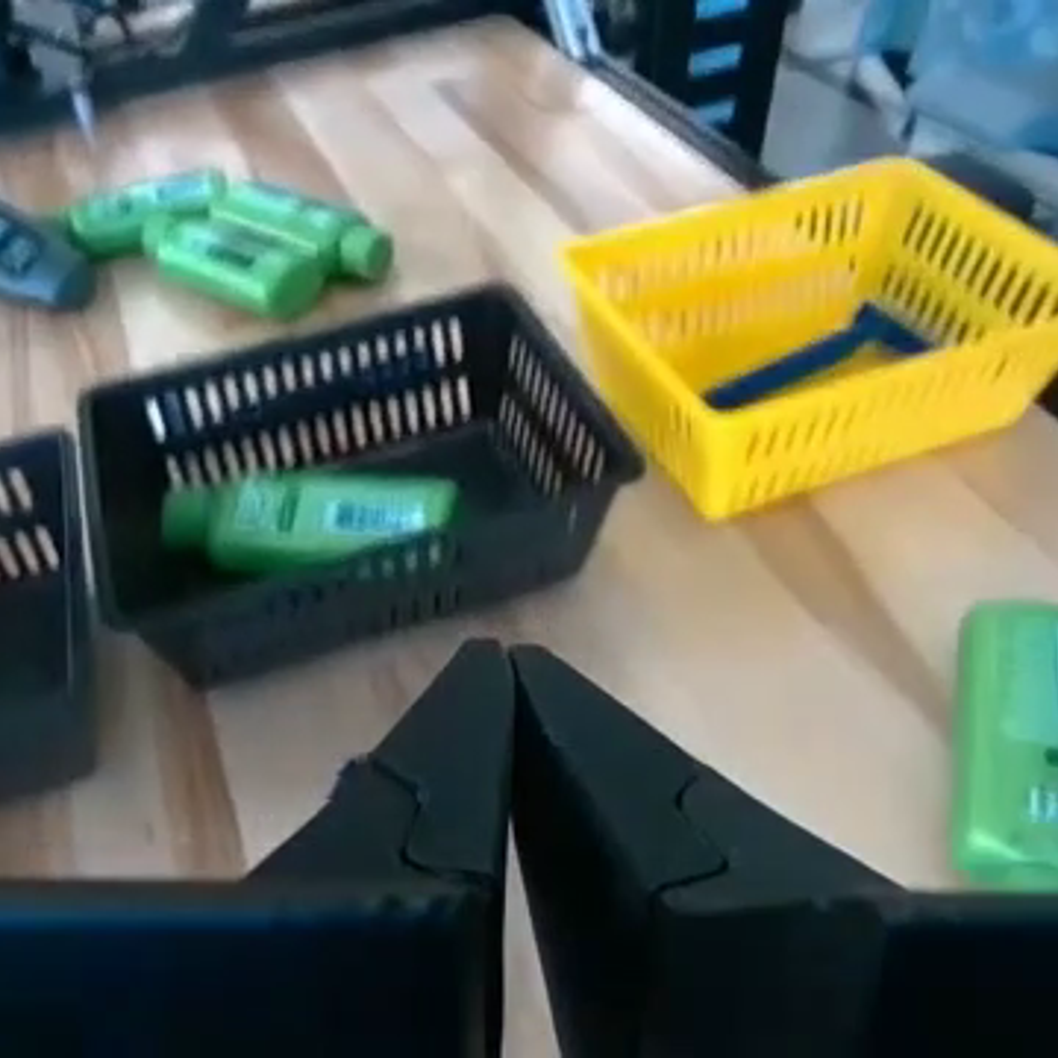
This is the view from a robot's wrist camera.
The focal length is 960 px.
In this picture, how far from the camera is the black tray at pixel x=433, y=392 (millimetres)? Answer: It's roughly 360 millimetres from the lens.
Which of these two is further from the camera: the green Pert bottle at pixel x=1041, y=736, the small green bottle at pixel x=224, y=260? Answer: The small green bottle, by depth.
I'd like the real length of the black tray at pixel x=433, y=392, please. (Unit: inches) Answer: Roughly 6.2 inches.
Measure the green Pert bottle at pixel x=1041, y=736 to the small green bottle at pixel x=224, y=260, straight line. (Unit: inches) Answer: My estimate is 14.5 inches.
